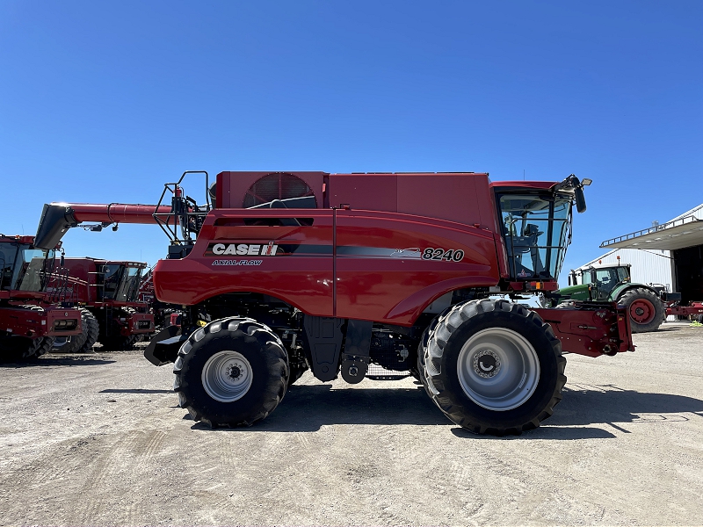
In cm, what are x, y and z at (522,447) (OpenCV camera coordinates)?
(159, 171, 434)

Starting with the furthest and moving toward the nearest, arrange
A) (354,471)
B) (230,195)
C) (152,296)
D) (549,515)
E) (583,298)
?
(152,296), (583,298), (230,195), (354,471), (549,515)

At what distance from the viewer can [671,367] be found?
396 inches

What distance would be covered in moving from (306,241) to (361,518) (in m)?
3.32

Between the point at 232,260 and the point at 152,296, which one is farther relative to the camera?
the point at 152,296

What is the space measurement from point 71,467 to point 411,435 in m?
3.02

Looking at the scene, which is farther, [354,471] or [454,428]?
[454,428]

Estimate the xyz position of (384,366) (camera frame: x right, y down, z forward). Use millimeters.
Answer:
(411, 1286, 5809)

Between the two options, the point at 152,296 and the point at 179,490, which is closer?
the point at 179,490

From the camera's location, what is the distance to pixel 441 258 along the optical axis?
18.3ft

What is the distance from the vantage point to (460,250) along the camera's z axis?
18.4ft

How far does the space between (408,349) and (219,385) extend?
2292 mm

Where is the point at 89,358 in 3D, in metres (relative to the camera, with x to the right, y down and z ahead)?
(-7.65, 2.78, 13.60)

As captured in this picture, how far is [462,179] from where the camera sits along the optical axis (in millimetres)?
5898

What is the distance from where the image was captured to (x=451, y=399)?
4.87 metres

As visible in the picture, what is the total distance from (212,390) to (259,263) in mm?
1539

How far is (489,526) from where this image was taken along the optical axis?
2.81m

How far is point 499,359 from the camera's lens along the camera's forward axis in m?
5.29

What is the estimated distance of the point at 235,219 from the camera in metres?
5.68

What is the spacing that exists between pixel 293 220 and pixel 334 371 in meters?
1.88

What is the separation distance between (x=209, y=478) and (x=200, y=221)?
3779 millimetres

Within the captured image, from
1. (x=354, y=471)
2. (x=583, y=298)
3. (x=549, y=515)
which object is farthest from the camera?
(x=583, y=298)

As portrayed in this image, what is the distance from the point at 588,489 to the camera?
3.33 m
